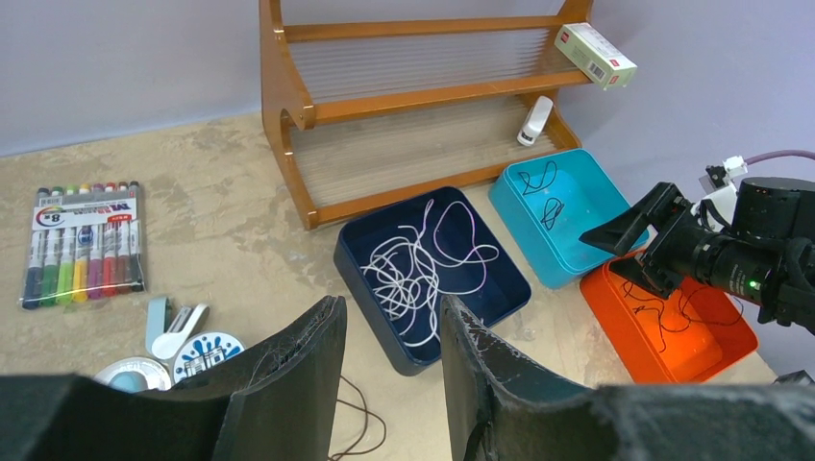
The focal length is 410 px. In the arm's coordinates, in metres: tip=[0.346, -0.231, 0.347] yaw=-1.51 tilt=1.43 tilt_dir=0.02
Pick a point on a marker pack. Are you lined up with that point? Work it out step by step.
Marker pack: pixel (86, 266)
Spot straight below the gripper: (316, 438)
Gap right in the picture: about -0.257 m
Gap up in the picture: about 0.147 m
Picture right, in the arm's axes = (cos(yaw), sin(yaw)) = (cos(-1.51), sin(-1.51)) = (0.061, -0.998)
Picture up, in the arm's axes = (-sin(yaw), cos(yaw)) = (0.998, 0.061)
Move = gap right * picture right + gap up * picture up = -0.257 * (0.061, -0.998) + 0.147 * (0.998, 0.061) = (0.131, 0.265) m
Goal = tip + move = (0.346, -0.231) + (0.131, 0.265) = (0.477, 0.034) m
Length of the move = sqrt(0.131^2 + 0.265^2) = 0.296 m
Lined up (within 0.02 m)? 0.296 >= 0.02, so no
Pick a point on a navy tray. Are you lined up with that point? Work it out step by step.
Navy tray: pixel (505, 293)
Spot straight below the gripper: (316, 438)
Gap right in the picture: about 0.219 m
Gap up in the picture: about 0.180 m
Picture right, in the arm's axes = (cos(yaw), sin(yaw)) = (cos(-1.51), sin(-1.51)) = (0.061, -0.998)
Picture up, in the arm's axes = (-sin(yaw), cos(yaw)) = (0.998, 0.061)
Move = gap right * picture right + gap up * picture up = 0.219 * (0.061, -0.998) + 0.180 * (0.998, 0.061) = (0.193, -0.208) m
Goal = tip + move = (0.346, -0.231) + (0.193, -0.208) = (0.539, -0.439) m
Length of the move = sqrt(0.193^2 + (-0.208)^2) = 0.284 m
Lined up (within 0.02 m)? 0.284 >= 0.02, so no
